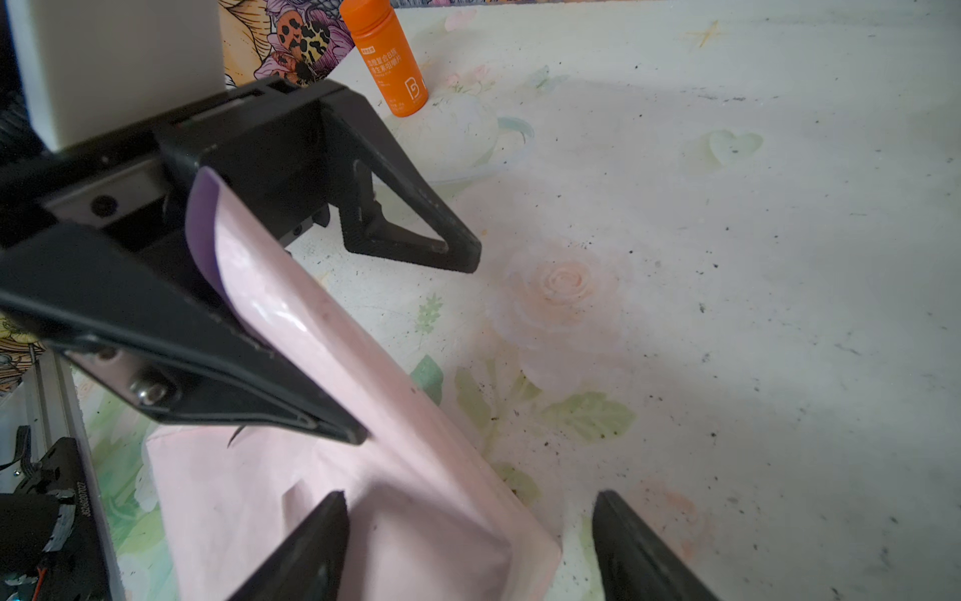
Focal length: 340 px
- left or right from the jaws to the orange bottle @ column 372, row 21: left
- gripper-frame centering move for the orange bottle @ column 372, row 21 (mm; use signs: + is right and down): [-96, -186]
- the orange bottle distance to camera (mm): 342
